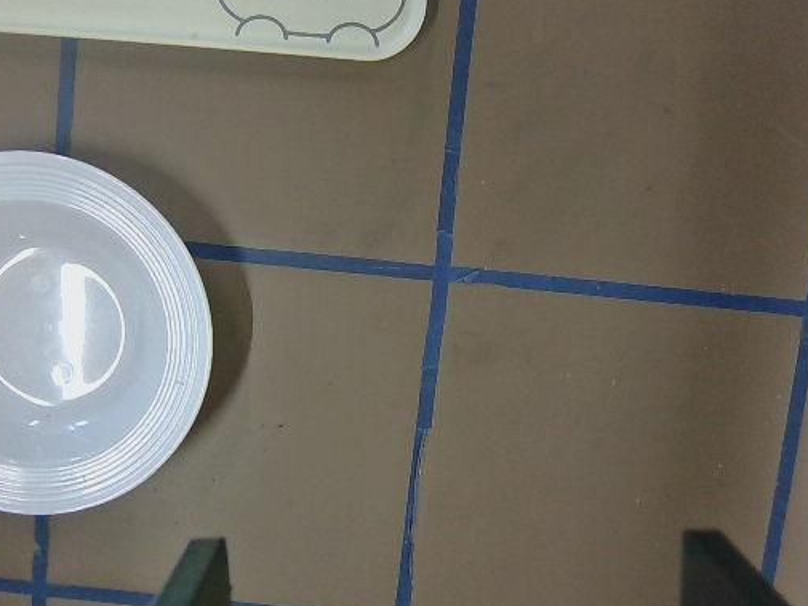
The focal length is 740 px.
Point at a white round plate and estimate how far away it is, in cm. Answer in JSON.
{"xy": [45, 314], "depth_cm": 47.5}
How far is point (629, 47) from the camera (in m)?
0.458
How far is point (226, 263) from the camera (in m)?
0.476
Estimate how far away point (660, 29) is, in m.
0.457
